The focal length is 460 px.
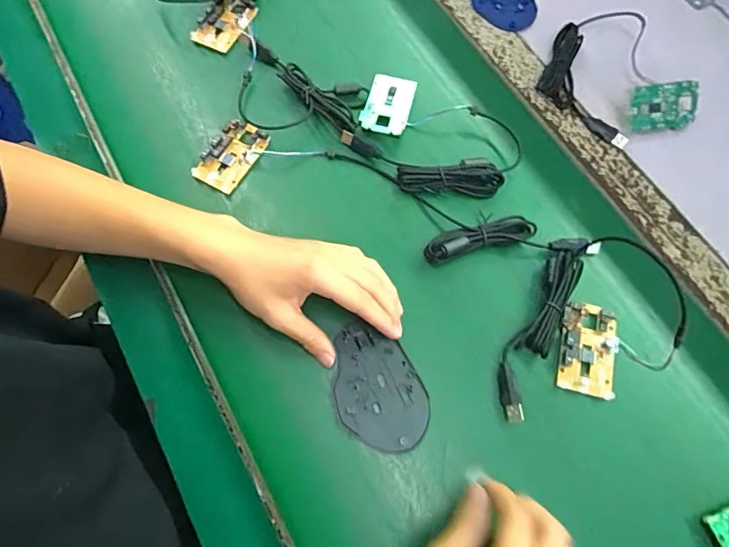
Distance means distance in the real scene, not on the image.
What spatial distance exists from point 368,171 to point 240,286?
0.598ft

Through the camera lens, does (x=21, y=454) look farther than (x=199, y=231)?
No

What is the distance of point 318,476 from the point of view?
366 mm

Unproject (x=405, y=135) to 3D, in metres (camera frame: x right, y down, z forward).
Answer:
(0.043, -0.146, 0.483)

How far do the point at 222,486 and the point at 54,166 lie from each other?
0.944 ft

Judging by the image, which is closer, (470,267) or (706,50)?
(470,267)

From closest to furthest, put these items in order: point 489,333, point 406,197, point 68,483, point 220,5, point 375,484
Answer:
point 68,483, point 375,484, point 489,333, point 406,197, point 220,5

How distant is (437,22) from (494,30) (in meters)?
0.07

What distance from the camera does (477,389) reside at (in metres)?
0.39

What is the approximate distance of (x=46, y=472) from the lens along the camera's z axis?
0.948 feet

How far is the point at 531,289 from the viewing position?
424 millimetres

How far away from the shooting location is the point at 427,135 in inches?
19.04

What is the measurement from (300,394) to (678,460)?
31.8cm

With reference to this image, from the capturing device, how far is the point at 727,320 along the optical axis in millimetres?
418

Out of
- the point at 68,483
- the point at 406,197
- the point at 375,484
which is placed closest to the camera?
the point at 68,483

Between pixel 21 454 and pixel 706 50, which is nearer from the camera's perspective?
pixel 21 454

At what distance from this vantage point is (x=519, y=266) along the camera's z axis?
1.414ft

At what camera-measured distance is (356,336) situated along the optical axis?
39.7cm

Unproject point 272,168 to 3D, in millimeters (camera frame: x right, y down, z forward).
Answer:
(-92, -104, 454)

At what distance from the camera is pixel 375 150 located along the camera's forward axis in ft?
1.52

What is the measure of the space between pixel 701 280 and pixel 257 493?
439 mm

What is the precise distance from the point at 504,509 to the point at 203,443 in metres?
0.23

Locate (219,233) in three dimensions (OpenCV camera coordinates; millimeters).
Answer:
(-117, -32, 371)
